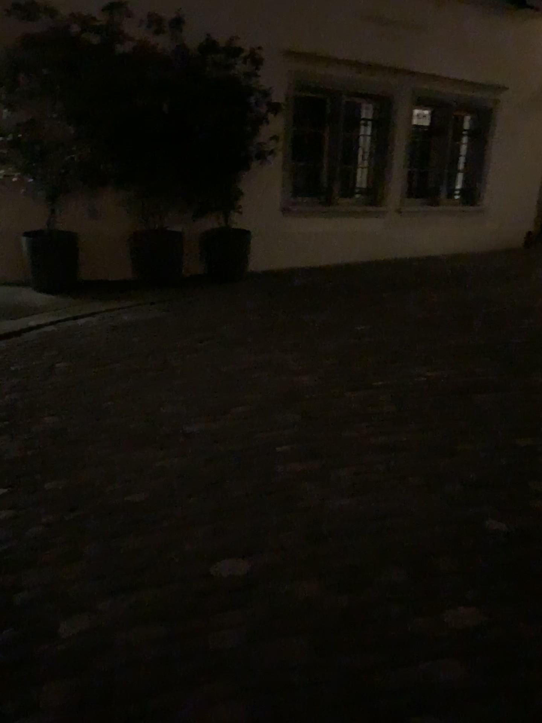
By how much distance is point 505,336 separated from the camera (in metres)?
4.70

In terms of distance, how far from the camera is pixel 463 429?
3.09 meters

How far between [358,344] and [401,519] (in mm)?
2271

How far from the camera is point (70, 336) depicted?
15.4ft

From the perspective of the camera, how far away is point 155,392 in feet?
11.7

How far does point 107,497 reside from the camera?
8.13 feet

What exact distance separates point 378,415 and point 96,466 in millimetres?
1491

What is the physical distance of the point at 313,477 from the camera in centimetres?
265

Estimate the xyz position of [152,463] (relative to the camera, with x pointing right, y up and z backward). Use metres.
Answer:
(-0.54, -0.50, -2.75)

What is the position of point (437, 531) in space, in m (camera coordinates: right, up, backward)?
(0.63, -0.67, -2.25)

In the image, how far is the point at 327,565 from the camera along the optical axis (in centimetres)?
208

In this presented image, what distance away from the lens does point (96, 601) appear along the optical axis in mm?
1903

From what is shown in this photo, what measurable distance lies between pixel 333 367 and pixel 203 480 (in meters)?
1.62

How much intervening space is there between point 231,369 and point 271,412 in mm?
725

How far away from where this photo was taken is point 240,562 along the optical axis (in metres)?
2.09

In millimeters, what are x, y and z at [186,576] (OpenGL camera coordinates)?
(-281, -749, -2020)

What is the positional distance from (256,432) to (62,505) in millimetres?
1034
